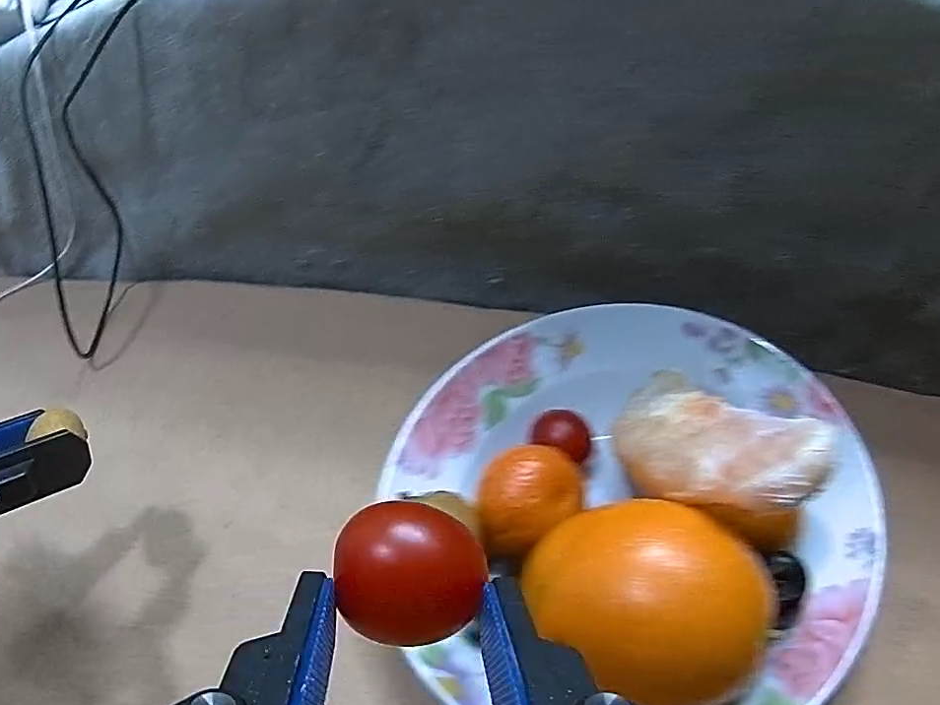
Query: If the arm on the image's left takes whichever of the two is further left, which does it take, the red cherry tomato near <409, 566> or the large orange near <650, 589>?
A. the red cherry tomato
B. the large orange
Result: A
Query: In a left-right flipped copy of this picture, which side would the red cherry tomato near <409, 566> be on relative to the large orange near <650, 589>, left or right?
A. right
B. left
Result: A
